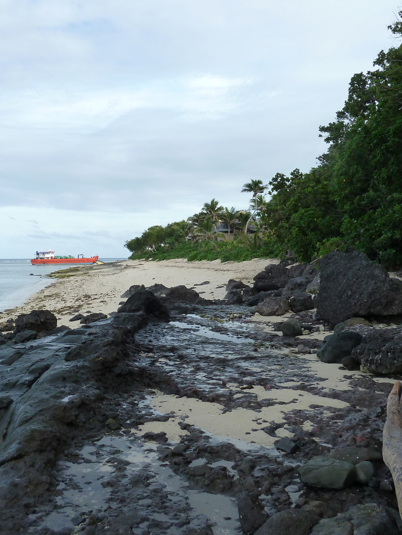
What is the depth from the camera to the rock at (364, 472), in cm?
305.9
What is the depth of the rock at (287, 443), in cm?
362.5
